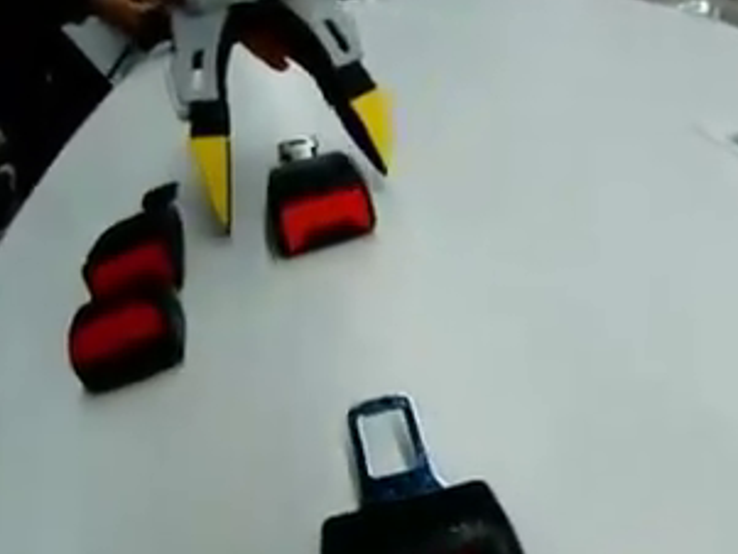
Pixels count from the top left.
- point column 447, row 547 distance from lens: 0.10 metres
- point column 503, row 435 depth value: 0.15 metres
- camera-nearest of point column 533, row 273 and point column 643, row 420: point column 643, row 420
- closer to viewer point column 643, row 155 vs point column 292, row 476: point column 292, row 476
